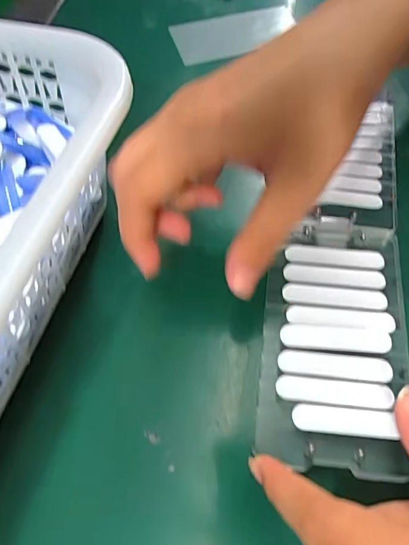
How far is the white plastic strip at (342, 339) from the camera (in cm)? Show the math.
Endpoints: (279, 335), (392, 343)
Physical size ≈ 5.3 cm
Apparent size = √((392 − 279)² + (343 − 335)²) = 113 px
Focal length ≈ 430 px
Distance = focal length × physical size / apparent size = 430 × 5.3 / 113 = 20.2 cm
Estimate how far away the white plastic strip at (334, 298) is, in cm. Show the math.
Endpoints: (282, 292), (387, 302)
Physical size ≈ 5.3 cm
Apparent size = √((387 − 282)² + (302 − 292)²) = 105 px
Distance = focal length × physical size / apparent size = 430 × 5.3 / 105 = 21.7 cm
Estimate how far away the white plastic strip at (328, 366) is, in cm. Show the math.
Endpoints: (277, 360), (393, 371)
Physical size ≈ 5.3 cm
Apparent size = √((393 − 277)² + (371 − 360)²) = 117 px
Distance = focal length × physical size / apparent size = 430 × 5.3 / 117 = 19.5 cm
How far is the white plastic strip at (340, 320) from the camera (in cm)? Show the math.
Endpoints: (286, 312), (395, 323)
Physical size ≈ 5.4 cm
Apparent size = √((395 − 286)² + (323 − 312)²) = 110 px
Distance = focal length × physical size / apparent size = 430 × 5.4 / 110 = 21.1 cm
